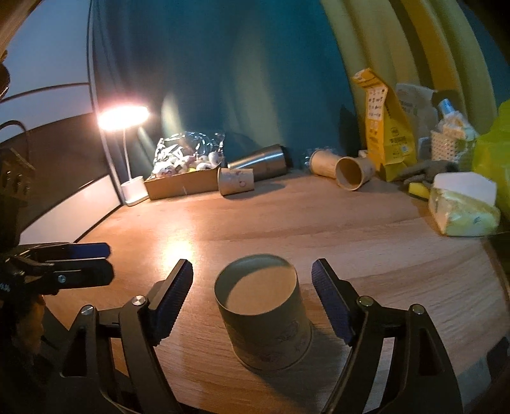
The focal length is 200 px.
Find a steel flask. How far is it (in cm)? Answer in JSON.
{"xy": [260, 161], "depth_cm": 51.6}
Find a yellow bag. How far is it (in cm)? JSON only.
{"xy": [382, 127], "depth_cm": 32.7}
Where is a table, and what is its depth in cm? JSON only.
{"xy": [367, 236], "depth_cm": 24.2}
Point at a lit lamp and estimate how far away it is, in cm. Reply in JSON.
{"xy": [124, 118], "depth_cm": 50.0}
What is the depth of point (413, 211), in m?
0.251
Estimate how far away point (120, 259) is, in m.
0.306
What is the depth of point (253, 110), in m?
0.547
